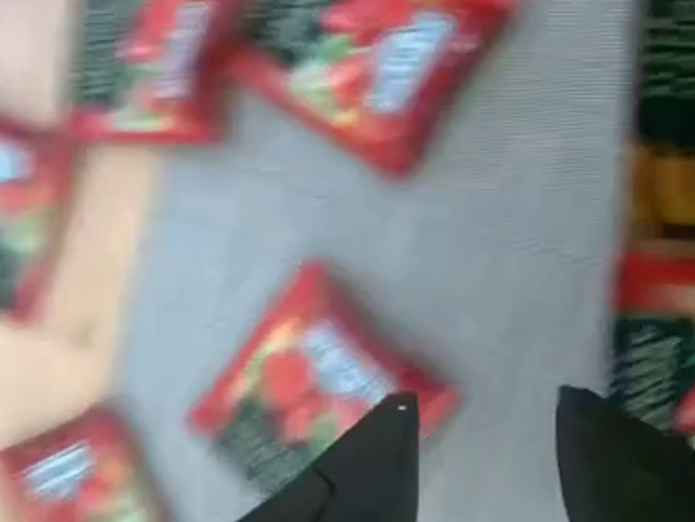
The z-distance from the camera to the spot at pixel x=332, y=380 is 20.0cm.
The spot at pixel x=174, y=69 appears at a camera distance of 22.0cm.
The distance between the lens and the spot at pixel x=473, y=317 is 18.7cm.
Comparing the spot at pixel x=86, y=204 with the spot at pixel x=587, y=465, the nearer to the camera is the spot at pixel x=587, y=465.
